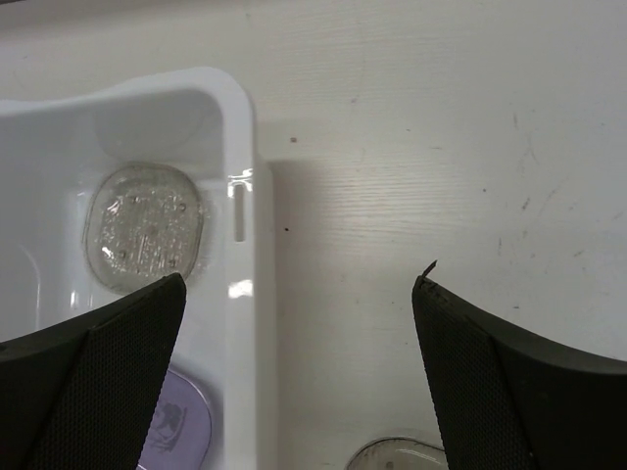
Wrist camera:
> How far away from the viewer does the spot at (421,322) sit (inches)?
Measured from the camera, the spot at (421,322) is 5.4 in away.
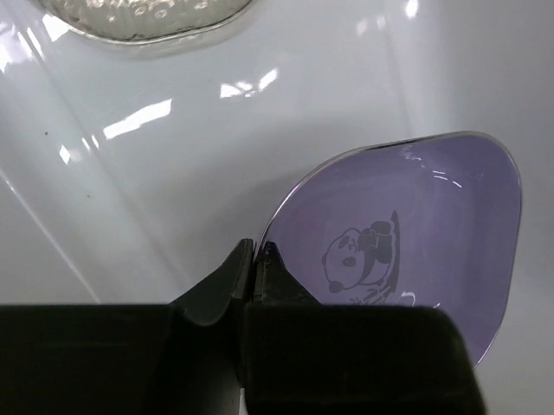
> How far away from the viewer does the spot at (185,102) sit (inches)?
Measured from the camera, the spot at (185,102) is 8.2 in away.
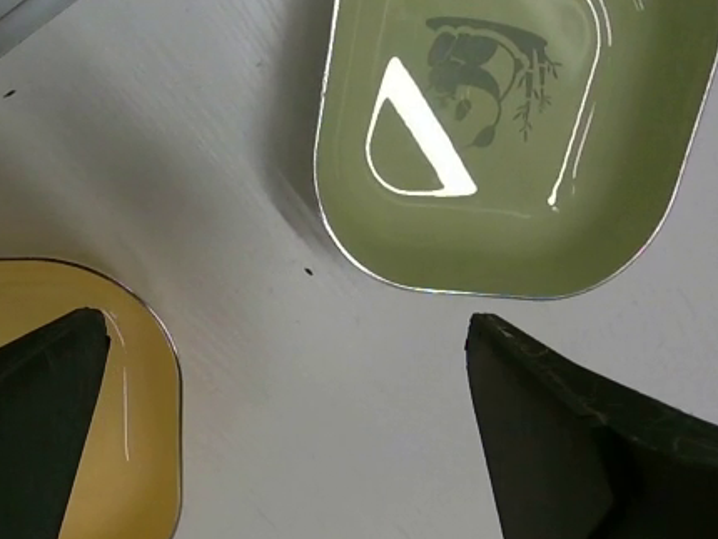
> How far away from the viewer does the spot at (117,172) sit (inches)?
Measured from the camera, the spot at (117,172) is 9.1 in away.
